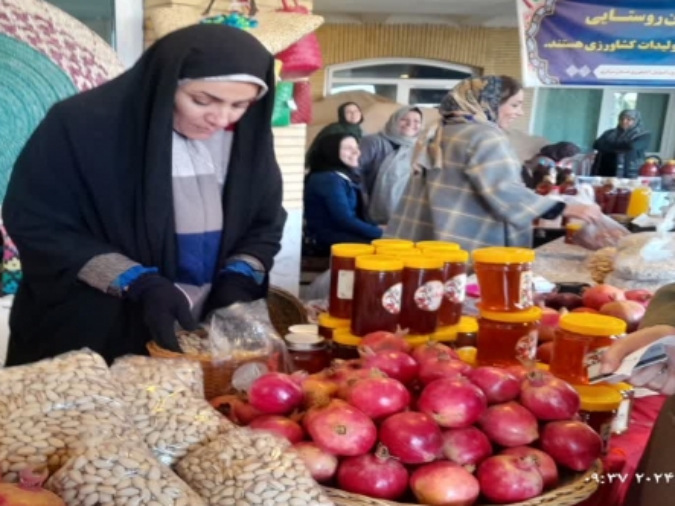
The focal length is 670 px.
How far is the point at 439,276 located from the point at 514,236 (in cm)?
134

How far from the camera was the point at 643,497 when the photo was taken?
46.2 inches

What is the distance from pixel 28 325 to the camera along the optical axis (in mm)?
1630

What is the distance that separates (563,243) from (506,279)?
1.88 metres

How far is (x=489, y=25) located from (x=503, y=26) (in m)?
0.23

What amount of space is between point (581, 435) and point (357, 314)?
0.46 meters

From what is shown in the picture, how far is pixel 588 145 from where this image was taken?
10.9 meters

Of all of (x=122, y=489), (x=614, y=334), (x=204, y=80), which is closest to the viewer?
(x=122, y=489)

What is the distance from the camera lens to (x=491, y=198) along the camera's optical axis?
99.4 inches

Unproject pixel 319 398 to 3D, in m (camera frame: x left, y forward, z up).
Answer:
(0.03, 1.05, -0.23)

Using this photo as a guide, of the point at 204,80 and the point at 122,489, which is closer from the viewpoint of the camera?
the point at 122,489

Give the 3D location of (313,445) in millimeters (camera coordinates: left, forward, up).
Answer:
(36, 948, -273)

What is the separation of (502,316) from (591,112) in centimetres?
1032

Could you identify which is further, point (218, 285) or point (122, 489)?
point (218, 285)

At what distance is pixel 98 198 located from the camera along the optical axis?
5.05 feet

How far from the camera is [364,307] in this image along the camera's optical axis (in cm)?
131

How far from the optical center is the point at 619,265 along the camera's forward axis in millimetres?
2096

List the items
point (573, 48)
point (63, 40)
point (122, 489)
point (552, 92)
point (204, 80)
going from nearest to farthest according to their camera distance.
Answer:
point (122, 489)
point (204, 80)
point (63, 40)
point (573, 48)
point (552, 92)

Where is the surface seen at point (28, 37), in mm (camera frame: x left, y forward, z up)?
(1151, 2385, 804)

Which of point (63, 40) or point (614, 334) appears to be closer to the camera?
point (614, 334)

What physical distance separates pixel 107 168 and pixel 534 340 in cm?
100

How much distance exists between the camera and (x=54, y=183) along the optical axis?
1.51 m

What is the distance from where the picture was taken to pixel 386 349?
3.82 ft
